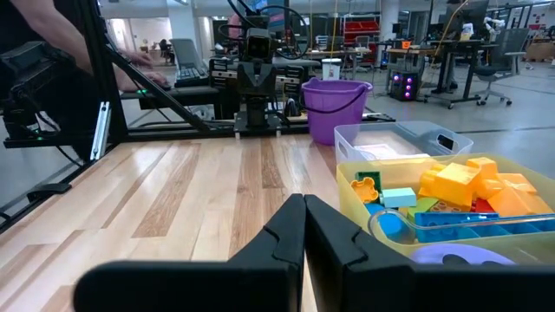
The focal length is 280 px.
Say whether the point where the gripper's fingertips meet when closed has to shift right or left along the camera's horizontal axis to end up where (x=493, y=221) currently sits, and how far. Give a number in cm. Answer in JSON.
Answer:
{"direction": "right", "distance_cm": 20.9}

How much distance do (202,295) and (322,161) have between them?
559 mm

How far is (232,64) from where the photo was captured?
1.853ft

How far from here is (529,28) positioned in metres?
4.484

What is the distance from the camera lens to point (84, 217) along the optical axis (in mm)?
418

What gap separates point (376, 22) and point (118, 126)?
536.1cm

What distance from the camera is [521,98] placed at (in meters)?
4.835

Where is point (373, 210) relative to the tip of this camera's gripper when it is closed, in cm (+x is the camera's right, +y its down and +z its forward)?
(11.1, 4.9, 24.8)

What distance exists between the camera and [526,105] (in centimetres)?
446.0

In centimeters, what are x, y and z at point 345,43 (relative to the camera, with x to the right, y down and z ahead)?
(125.9, -209.7, 518.4)

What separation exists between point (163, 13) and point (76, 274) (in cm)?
564.1

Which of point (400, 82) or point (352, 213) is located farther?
point (400, 82)

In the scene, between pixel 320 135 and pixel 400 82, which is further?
pixel 400 82

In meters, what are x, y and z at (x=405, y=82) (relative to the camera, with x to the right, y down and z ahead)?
(2.308, -1.343, 5.054)

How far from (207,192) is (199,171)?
0.090 metres

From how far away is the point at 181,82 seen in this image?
1.142 meters

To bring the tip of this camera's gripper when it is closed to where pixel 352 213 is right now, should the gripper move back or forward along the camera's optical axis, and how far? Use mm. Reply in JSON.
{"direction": "forward", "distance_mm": 246}

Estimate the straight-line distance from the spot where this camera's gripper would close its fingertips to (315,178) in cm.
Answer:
41.5

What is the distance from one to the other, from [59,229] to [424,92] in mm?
5948

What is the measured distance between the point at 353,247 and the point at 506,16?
6.347 meters

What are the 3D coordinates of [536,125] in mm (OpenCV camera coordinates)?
(3322, -410, 3578)

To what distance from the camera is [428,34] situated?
15.161 feet

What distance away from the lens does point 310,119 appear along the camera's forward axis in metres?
0.666

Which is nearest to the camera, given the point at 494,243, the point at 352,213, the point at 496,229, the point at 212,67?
the point at 494,243

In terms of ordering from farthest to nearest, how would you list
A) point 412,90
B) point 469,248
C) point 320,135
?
1. point 412,90
2. point 320,135
3. point 469,248

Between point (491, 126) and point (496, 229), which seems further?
point (491, 126)

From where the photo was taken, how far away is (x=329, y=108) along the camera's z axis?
604 mm
